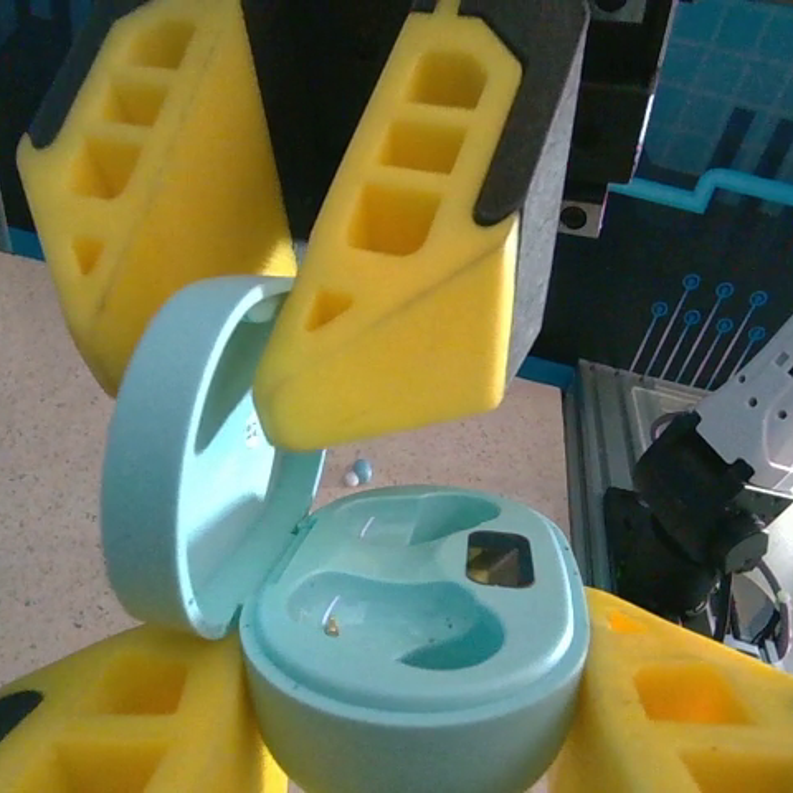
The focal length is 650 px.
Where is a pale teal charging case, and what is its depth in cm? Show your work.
Location: (408, 645)
Opposite edges: (124, 376), (548, 765)
Size in the image = √((548 − 124)² + (765 − 376)²) = 575 px
True size ≈ 5.6 cm
Distance = focal length × true size / size in the image = 650 × 5.6 / 575 = 6.3 cm
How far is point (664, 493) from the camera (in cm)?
42.0
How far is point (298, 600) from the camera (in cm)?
7.1
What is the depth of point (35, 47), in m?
0.648
